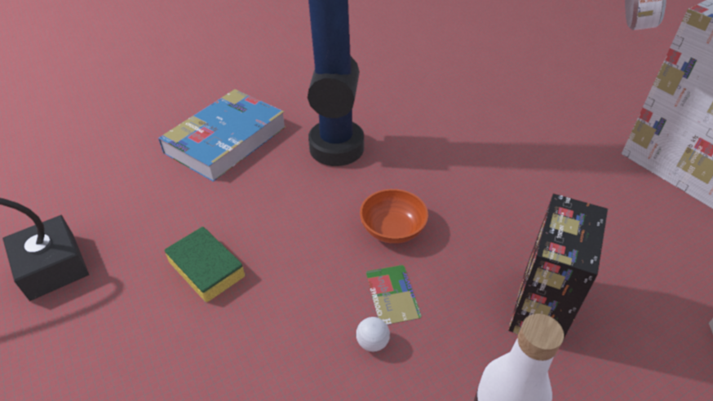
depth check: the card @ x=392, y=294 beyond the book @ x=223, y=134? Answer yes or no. no
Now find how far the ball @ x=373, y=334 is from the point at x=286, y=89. 58.5 cm
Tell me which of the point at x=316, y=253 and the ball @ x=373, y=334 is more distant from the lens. the point at x=316, y=253
